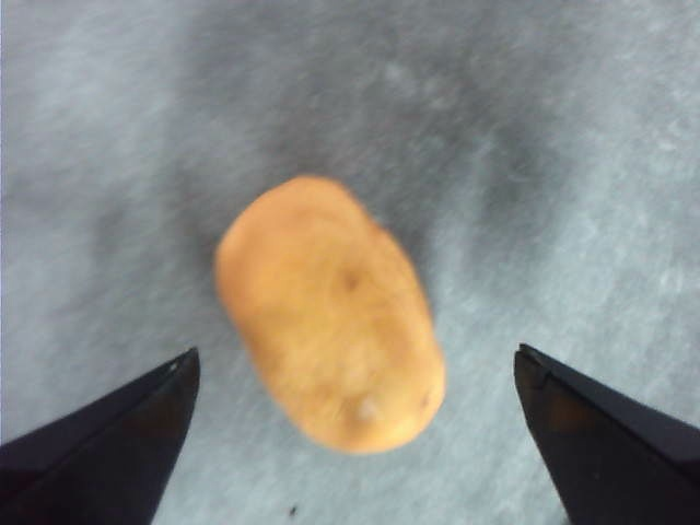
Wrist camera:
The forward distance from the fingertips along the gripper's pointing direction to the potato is 1.0cm.
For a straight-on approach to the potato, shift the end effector 1.0cm to the left and 1.7cm up.
